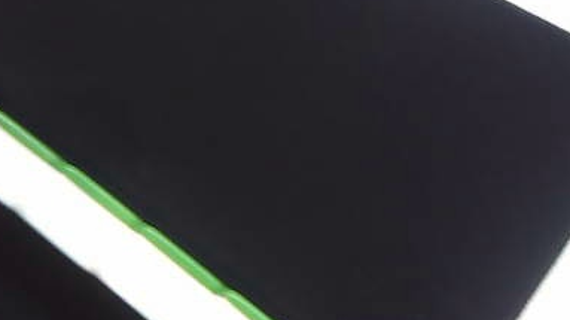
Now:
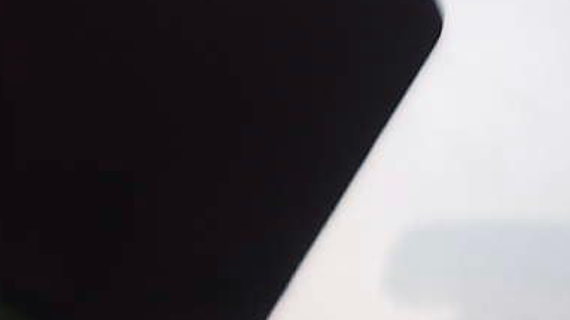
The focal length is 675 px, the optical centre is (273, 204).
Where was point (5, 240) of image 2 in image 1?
[270, 266]
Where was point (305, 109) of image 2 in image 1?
[531, 170]
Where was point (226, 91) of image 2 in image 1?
[461, 153]
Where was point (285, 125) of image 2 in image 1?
[513, 183]
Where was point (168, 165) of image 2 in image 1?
[410, 212]
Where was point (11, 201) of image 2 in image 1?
[276, 234]
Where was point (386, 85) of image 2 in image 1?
out of view
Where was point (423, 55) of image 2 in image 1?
out of view
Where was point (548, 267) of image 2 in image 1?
out of view
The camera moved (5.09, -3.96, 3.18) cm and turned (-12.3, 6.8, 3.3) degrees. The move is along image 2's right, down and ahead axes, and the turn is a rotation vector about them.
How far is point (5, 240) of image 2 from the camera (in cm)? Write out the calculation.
Match in image 1: (270, 266)
Lens distortion: small
With the camera's turn undone = (270, 266) rotated by (12.3, -6.8, -3.3) degrees = (188, 123)
Shift in x = 188 - 5 = 183 px
Pixels from centre = 188 - 273 = -85 px
Depth = (focal length * move right - pixels from centre * move ahead) / shift = (675 * 5.09 - (-85) * 3.18) / 183 = (3435.75 - (-270.3)) / 183 = 3706.05 / 183 = 20.3 cm
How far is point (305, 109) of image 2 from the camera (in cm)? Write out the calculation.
Match in image 1: (531, 170)
Lens distortion: small
With the camera's turn undone = (531, 170) rotated by (12.3, -6.8, -3.3) degrees = (444, 12)
Shift in x = 444 - 305 = 139 px
Pixels from centre = 444 - 273 = 171 px
Depth = (focal length * move right - pixels from centre * move ahead) / shift = (675 * 5.09 - 171 * 3.18) / 139 = (3435.75 - 543.78) / 139 = 2891.97 / 139 = 20.8 cm
